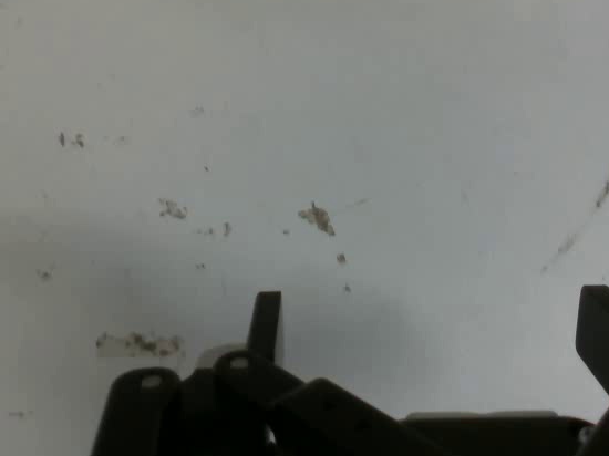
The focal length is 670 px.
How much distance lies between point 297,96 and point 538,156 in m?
0.122

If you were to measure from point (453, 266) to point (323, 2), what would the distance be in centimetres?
14.7

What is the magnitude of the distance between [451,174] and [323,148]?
0.064 metres

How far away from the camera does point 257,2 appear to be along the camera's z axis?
33.9cm

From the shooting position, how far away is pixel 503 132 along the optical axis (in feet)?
1.078

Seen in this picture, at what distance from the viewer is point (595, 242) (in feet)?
1.048

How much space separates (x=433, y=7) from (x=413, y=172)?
8.5cm

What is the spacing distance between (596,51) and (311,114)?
14.4 centimetres

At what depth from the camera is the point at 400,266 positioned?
0.321 meters

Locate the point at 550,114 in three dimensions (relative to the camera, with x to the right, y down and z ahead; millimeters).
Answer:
(121, -56, 329)

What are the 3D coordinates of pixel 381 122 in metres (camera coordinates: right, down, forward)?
(0.038, -0.052, 0.331)

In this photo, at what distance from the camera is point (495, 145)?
32.8cm

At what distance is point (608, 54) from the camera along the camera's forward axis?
1.090 feet

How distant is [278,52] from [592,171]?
165mm

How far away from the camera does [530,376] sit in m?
0.312

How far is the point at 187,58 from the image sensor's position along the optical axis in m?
0.337

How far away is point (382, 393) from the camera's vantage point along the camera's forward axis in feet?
1.027

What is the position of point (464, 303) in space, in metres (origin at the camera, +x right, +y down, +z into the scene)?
(0.076, 0.036, 0.318)
